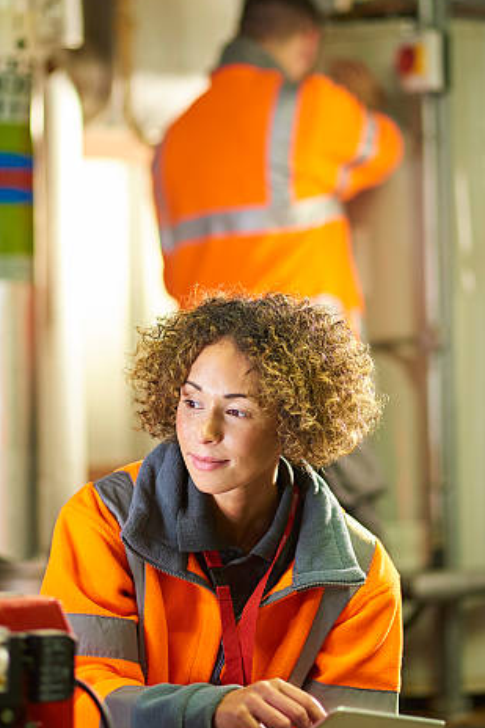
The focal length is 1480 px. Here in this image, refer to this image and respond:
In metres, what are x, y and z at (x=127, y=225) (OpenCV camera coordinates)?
(-0.42, -0.51, 5.40)

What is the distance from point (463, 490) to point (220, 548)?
8.38 ft

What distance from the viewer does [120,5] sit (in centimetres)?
493

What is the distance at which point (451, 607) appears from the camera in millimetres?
4721

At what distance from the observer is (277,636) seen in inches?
93.7

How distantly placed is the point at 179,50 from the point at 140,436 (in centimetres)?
137

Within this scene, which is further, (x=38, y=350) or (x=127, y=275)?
(x=127, y=275)

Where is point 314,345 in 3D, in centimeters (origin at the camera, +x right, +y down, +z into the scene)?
(12, -3, 241)

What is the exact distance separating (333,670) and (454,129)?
9.21 feet

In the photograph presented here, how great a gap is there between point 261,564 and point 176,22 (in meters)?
3.10

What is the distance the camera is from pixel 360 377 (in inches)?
97.2

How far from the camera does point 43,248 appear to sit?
15.1ft

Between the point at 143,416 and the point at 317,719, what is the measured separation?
2.17 feet

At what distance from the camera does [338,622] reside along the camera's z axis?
92.8 inches

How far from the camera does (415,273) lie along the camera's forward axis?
15.7 ft

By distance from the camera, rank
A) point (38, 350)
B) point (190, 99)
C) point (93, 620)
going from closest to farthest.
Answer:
point (93, 620) < point (38, 350) < point (190, 99)

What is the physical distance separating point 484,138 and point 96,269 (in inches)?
58.2

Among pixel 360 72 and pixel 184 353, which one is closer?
pixel 184 353

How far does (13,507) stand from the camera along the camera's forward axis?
4.06 metres

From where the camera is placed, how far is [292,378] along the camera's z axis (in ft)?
7.73

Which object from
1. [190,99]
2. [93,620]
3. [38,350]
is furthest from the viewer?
[190,99]

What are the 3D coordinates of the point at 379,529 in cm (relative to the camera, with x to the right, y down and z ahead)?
(37, 45, 407)

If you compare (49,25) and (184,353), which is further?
(49,25)
